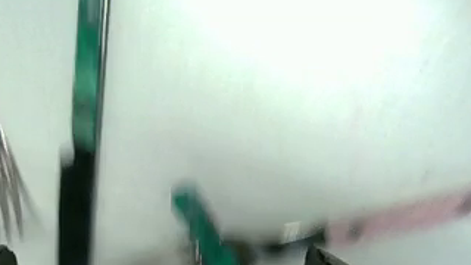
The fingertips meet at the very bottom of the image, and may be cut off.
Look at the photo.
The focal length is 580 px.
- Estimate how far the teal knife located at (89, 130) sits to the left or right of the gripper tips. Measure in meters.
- 0.038 meters left
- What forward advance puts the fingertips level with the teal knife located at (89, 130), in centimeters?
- 10.9 centimeters
